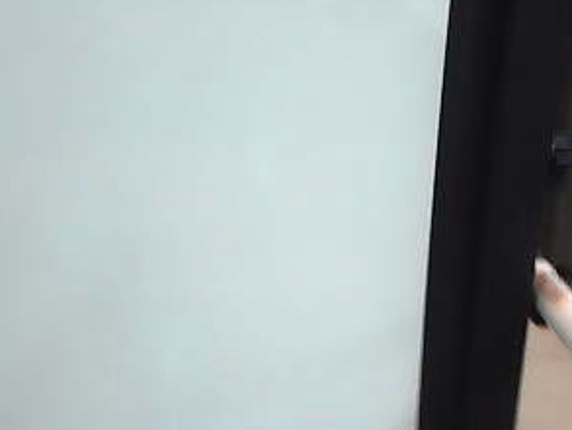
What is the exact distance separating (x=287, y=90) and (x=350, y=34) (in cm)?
2.7

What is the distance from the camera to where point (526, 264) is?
31.1 centimetres

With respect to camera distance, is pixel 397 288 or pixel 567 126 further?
pixel 567 126

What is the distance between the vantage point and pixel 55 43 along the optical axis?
0.29 m

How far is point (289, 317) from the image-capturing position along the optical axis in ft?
1.07

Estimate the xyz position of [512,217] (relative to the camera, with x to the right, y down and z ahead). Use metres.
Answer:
(0.078, 0.001, 0.303)

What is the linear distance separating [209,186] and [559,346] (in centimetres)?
176.8

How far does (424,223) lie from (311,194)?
0.140 feet

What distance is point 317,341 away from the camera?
33.2cm

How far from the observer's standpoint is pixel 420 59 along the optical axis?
295mm

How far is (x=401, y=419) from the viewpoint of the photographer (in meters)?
0.35

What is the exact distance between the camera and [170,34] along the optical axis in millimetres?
288

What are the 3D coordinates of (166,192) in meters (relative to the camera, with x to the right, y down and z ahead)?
(-0.041, -0.008, 0.307)

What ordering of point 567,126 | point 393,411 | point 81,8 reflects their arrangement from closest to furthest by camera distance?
point 81,8
point 393,411
point 567,126

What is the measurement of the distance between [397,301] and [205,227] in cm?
7.7

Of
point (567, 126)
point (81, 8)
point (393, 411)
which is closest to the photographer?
point (81, 8)

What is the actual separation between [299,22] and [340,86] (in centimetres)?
2.5

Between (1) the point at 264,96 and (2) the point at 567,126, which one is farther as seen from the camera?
(2) the point at 567,126

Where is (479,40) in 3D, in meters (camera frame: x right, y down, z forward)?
(0.062, -0.056, 0.289)

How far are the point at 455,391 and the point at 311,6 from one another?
0.15 m

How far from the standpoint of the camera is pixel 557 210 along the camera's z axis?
2.06 m

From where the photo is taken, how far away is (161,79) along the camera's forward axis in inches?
11.52

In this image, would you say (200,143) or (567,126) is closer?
(200,143)
